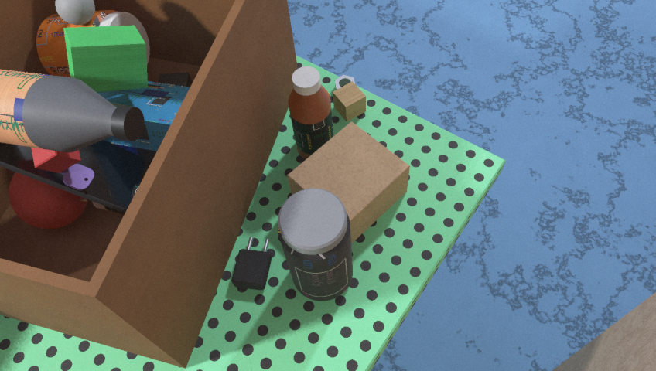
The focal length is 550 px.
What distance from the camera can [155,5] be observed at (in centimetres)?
69.3

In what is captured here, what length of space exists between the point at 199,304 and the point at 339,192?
0.188 metres

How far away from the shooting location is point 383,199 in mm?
609

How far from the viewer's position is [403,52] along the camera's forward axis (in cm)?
197.2

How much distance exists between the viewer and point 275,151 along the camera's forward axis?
2.288 ft

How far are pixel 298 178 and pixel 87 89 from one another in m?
0.229

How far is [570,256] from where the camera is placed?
5.051ft

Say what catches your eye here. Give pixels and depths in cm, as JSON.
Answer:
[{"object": "box", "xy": [354, 175], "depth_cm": 60.3}, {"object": "jar", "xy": [316, 243], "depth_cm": 47.8}, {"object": "plug", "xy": [252, 267], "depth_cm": 60.0}]

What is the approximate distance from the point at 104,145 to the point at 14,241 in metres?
0.163

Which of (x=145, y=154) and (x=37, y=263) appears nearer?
(x=37, y=263)

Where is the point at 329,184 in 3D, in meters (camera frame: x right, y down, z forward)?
(0.002, -0.001, 0.599)

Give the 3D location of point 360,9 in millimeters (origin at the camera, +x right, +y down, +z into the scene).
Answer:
(123, -673, 2097)

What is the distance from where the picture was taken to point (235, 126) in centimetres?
56.2

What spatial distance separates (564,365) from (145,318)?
0.834m

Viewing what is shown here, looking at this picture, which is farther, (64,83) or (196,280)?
(196,280)

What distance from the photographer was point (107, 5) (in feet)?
2.362

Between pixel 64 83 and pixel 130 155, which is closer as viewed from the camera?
pixel 64 83

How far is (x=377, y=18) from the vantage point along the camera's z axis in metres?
2.068
